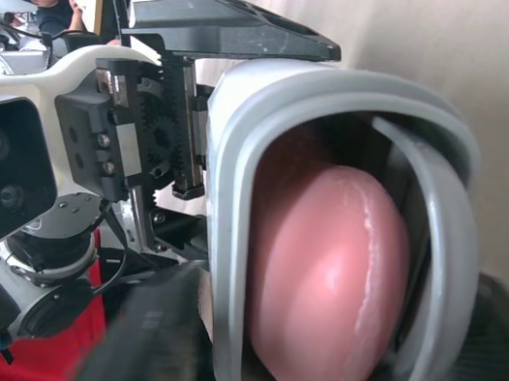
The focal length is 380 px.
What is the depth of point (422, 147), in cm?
6.3
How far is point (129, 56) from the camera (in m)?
0.149
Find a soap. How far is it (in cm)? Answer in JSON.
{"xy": [327, 280], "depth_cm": 6.1}
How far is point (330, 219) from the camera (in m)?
0.064
